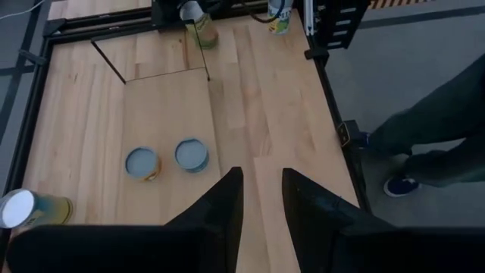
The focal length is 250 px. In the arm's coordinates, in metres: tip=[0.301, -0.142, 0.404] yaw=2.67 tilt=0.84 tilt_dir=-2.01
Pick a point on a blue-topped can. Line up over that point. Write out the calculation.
Blue-topped can: pixel (191, 150)
Where the gripper would land: (257, 248)
Offset right in the image: about -0.128 m
Offset up in the image: about 0.174 m
Image right, in the arm's axes = (cos(yaw), sin(yaw)) = (cos(2.67), sin(2.67)) = (-0.891, 0.454)
Image up, in the arm's axes = (-sin(yaw), cos(yaw)) = (-0.454, -0.891)
Move = offset right * image right + offset up * image up = -0.128 * (-0.891, 0.454) + 0.174 * (-0.454, -0.891) = (0.035, -0.213) m
Target = tip + move = (0.301, -0.142) + (0.035, -0.213) = (0.336, -0.355) m
Length of the move = sqrt(0.035^2 + (-0.213)^2) = 0.216 m
Lined up before the move (within 0.02 m)? 0.216 >= 0.02, so no
